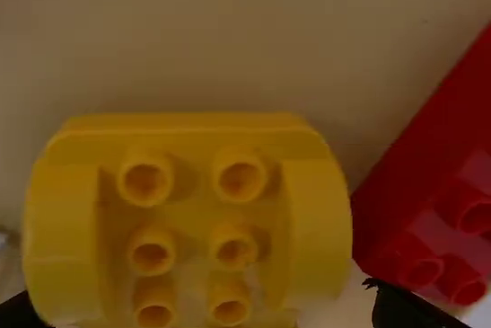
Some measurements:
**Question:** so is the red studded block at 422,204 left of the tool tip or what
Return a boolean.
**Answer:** false

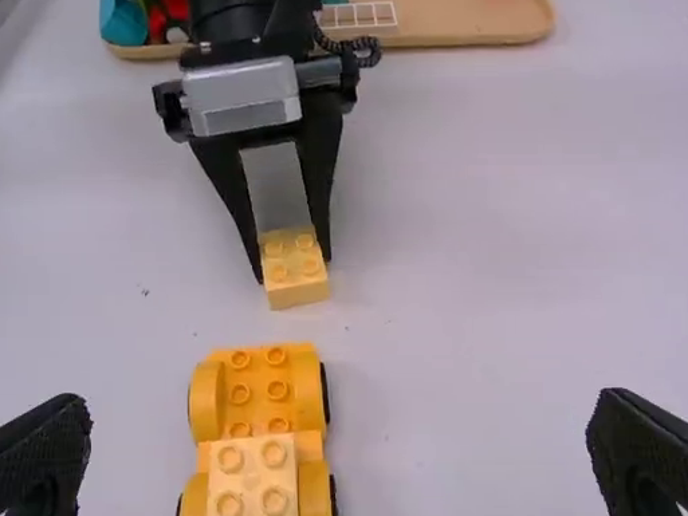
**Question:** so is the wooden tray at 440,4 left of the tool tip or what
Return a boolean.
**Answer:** false

